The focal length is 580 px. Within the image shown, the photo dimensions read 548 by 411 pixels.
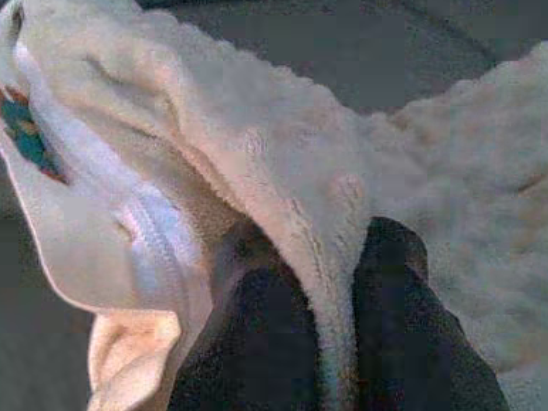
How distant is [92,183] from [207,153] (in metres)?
0.037

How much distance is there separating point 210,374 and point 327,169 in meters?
0.046

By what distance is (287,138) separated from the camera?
4.05 inches

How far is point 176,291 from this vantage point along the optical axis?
4.27 inches

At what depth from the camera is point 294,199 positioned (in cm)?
8.0

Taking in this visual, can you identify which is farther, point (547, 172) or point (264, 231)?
point (547, 172)

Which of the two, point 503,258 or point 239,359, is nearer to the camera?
point 239,359

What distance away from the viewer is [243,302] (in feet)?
0.218

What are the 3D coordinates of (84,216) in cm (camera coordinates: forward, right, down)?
(12.3, -4.1, 0.2)

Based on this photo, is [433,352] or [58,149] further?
[58,149]

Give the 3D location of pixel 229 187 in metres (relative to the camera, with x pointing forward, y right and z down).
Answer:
(0.093, -0.007, -0.003)

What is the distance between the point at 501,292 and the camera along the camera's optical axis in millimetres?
106

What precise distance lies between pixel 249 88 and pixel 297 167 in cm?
3.8

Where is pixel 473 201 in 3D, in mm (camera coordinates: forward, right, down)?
(125, 43, -1)

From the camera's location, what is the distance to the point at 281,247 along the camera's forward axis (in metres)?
0.074

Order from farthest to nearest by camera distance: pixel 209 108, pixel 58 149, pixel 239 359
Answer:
pixel 58 149, pixel 209 108, pixel 239 359

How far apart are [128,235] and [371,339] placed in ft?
0.222

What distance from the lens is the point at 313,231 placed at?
0.075 meters

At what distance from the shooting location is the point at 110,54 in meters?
0.122

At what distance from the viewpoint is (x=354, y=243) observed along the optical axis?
7.8 cm

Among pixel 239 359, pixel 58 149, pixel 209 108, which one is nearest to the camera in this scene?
pixel 239 359
